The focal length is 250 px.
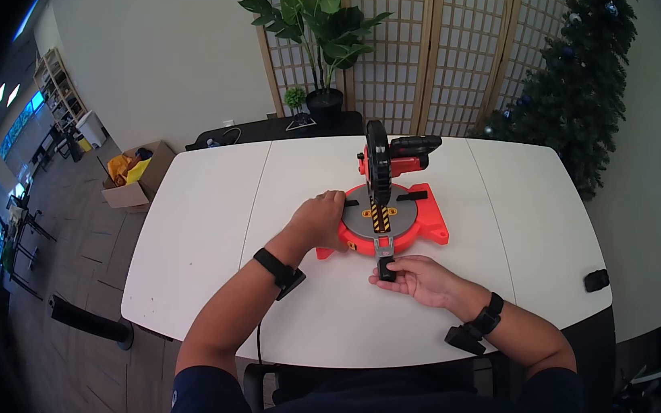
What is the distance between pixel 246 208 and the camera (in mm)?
591

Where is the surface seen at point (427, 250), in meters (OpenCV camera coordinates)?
(0.199, 0.092, 0.477)

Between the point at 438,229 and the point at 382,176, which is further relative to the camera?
the point at 438,229

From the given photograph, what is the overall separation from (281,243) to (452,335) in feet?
1.00

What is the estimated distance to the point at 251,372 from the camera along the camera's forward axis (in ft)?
1.40

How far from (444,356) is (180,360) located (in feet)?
1.38

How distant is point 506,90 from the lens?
1.02 m

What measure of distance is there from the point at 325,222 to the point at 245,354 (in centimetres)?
29.6

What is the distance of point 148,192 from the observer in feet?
4.52

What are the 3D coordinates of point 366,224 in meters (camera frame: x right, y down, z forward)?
(0.068, 0.034, 0.460)

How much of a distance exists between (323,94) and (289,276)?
965mm

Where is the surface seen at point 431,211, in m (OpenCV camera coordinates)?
(0.199, 0.010, 0.461)

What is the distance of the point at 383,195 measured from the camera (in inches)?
14.55

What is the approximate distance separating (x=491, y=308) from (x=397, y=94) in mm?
1159

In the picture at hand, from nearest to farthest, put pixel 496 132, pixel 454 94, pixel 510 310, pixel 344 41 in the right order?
pixel 510 310
pixel 344 41
pixel 496 132
pixel 454 94

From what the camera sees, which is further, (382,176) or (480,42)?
(480,42)

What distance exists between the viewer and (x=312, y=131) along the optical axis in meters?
1.15

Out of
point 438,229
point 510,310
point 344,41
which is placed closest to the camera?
point 510,310

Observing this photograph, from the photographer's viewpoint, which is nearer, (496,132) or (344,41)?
(344,41)

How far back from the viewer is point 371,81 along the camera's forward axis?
1.14 meters

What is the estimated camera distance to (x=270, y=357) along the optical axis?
0.39 m

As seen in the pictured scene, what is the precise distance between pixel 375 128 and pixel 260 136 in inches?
37.98

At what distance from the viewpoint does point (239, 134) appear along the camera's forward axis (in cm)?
126.1
